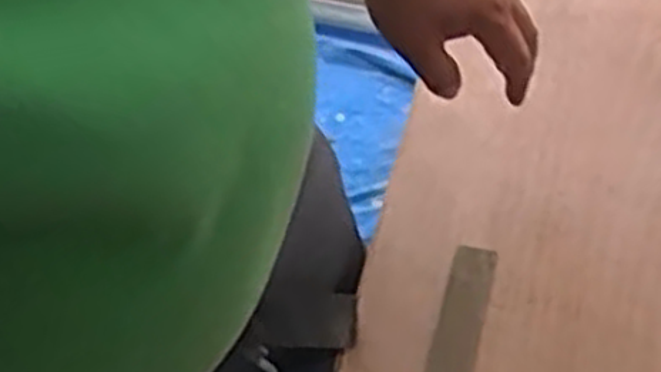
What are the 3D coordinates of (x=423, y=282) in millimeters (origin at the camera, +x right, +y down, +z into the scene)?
(63, 65, 679)

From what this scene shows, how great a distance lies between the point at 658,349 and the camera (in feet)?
2.095

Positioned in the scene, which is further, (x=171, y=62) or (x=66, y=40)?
(x=171, y=62)

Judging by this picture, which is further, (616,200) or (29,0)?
(616,200)

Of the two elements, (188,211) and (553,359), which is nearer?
(188,211)

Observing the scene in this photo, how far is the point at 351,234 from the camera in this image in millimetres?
756

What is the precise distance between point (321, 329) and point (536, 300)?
0.588 ft

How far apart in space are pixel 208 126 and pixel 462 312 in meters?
0.409

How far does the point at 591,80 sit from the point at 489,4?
21.4 cm

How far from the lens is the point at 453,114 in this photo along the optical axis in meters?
0.757

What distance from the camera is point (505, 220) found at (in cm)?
70.5

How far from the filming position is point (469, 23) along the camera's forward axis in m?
0.596

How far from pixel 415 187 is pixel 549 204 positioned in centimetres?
9.7

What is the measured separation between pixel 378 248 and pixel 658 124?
233 mm

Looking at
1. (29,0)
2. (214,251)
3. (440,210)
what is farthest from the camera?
(440,210)

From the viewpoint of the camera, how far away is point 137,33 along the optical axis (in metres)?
0.259

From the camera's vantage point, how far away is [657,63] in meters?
0.773

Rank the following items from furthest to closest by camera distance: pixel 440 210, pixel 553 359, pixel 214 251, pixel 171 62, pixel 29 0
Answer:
pixel 440 210 → pixel 553 359 → pixel 214 251 → pixel 171 62 → pixel 29 0

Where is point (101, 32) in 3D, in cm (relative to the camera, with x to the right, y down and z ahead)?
(-5.5, -3.7, 24.8)

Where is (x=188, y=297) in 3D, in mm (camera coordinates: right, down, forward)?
(-44, 35, 325)

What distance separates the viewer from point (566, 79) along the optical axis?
2.560 feet

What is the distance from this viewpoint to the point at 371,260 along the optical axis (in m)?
0.697

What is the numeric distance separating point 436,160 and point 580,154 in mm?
106
